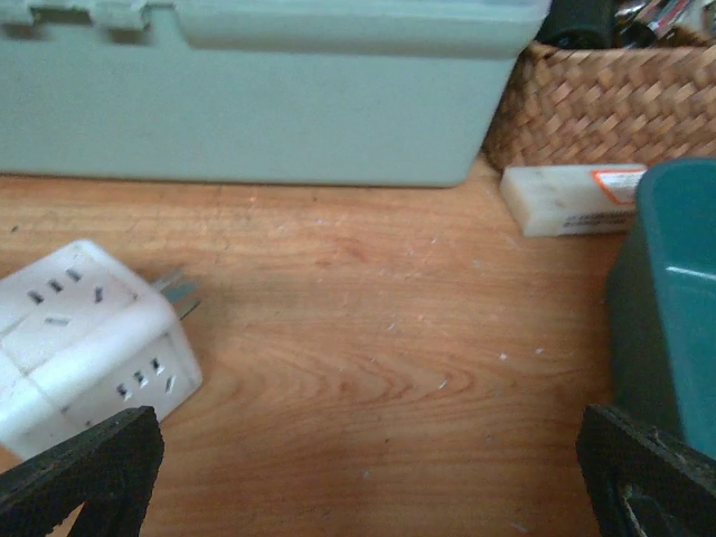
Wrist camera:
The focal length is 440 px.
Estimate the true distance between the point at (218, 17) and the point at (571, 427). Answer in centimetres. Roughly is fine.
23 centimetres
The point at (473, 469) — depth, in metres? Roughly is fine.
0.17 metres
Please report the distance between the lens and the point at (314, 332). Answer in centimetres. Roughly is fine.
20 centimetres
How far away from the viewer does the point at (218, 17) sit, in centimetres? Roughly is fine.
19 centimetres
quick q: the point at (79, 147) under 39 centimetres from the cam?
yes
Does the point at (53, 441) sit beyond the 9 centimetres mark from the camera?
yes
